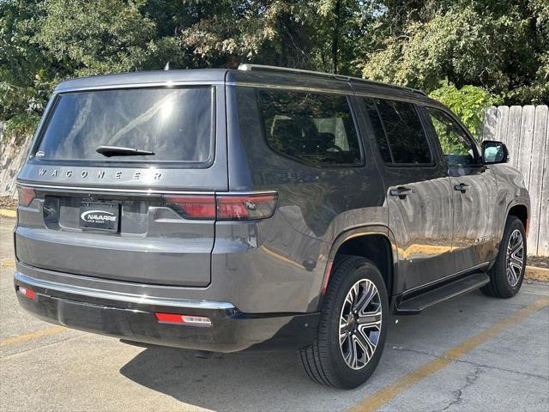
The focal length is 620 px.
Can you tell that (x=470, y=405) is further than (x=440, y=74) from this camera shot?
No

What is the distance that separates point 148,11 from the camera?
1380cm

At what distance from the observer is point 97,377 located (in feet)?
14.0

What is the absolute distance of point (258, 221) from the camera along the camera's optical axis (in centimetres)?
330

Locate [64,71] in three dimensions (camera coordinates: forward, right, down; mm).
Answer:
(14625, -4960, -3175)

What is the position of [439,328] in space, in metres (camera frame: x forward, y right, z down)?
(5.48, 1.46, 1.08)

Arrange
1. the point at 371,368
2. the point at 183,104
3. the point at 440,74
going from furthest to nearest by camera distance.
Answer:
1. the point at 440,74
2. the point at 371,368
3. the point at 183,104

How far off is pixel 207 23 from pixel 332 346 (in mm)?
10295

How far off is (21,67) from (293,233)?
42.7ft

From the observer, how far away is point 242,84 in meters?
3.51

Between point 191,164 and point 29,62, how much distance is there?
1264cm

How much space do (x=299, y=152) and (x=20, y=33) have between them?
12.5 metres

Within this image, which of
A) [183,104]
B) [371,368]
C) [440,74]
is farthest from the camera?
[440,74]

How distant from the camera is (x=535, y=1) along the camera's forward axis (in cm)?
1020

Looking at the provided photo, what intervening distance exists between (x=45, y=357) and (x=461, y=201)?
3545mm

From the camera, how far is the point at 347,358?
13.1 feet

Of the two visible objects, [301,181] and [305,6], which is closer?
[301,181]

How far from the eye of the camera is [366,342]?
4.13 metres

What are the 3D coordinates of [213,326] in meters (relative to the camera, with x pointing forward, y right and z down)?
(3.29, -0.33, 0.64)

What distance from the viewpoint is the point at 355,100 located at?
4387 mm

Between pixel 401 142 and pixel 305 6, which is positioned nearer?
pixel 401 142

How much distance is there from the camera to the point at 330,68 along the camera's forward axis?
15969 millimetres

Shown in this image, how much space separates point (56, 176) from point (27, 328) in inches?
87.2
